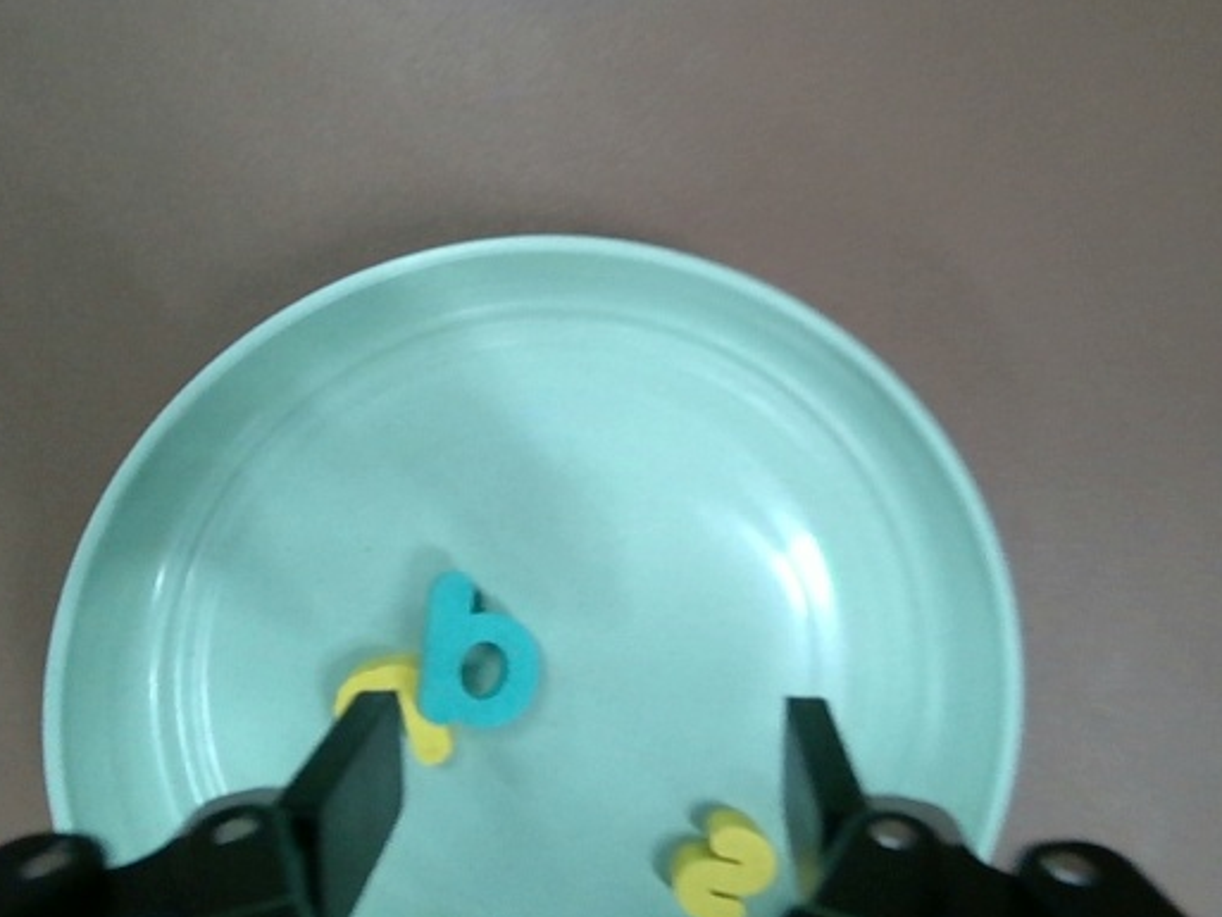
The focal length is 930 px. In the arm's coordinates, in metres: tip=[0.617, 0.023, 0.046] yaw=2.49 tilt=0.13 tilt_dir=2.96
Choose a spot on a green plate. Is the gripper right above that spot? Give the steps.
Green plate: at (670, 470)
Where the gripper would land: (585, 655)
Error right in the image ≈ 0.019 m
Error up in the image ≈ 0.042 m
Image right, in the arm's axes = (cos(yaw), sin(yaw)) = (cos(2.49), sin(2.49)) = (-0.795, 0.606)
Image up, in the arm's axes = (-sin(yaw), cos(yaw)) = (-0.606, -0.795)
Move = error right × image right + error up × image up = 0.019 × (-0.795, 0.606) + 0.042 × (-0.606, -0.795) = (-0.041, -0.022) m
Goal = tip + move = (0.617, 0.023) + (-0.041, -0.022) = (0.576, 0.001) m
Length of the move = √((-0.041)² + (-0.022)²) = 0.047 m
Lined up (within 0.02 m)? 0.047 ≥ 0.02, so no
